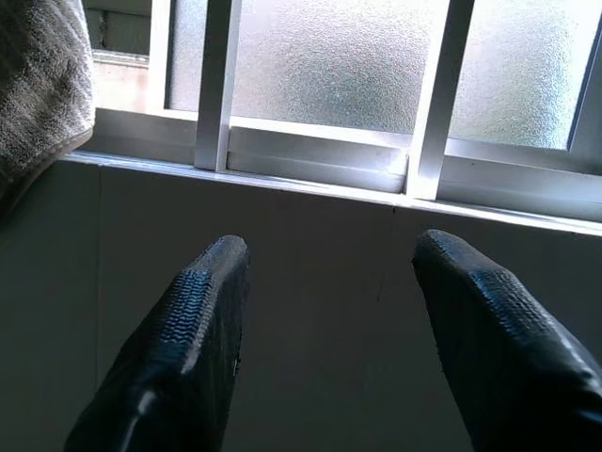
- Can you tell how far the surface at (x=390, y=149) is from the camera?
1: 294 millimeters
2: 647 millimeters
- 1: 294 millimeters
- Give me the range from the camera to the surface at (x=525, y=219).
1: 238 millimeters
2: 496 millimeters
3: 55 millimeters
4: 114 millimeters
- 1: 238 millimeters
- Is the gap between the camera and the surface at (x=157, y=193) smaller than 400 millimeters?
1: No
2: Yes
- 2: Yes
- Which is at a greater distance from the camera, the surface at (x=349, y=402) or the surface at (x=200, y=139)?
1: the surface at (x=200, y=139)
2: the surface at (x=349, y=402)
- 1: the surface at (x=200, y=139)
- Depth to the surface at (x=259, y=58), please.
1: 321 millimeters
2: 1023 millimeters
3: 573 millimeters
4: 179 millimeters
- 1: 321 millimeters
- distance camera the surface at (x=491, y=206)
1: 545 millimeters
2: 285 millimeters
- 2: 285 millimeters
